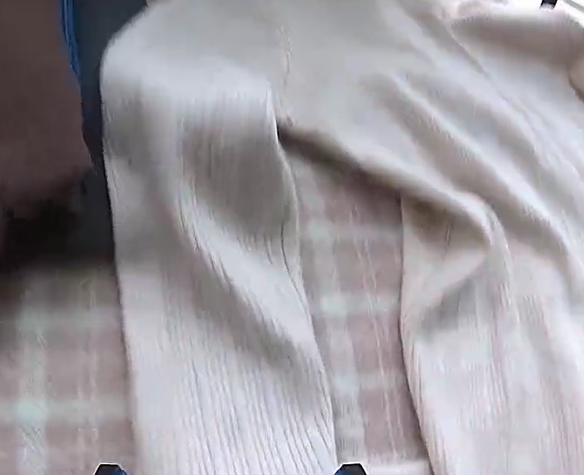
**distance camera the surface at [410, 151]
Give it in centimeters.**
30.2

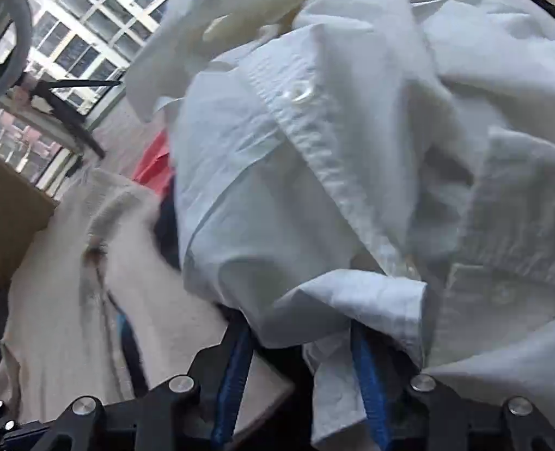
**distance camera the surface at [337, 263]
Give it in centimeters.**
10.6

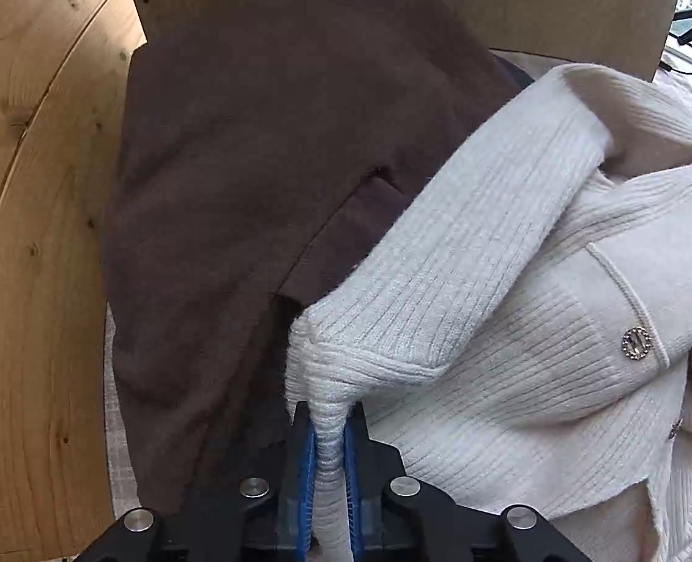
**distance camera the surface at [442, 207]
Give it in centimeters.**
13.0

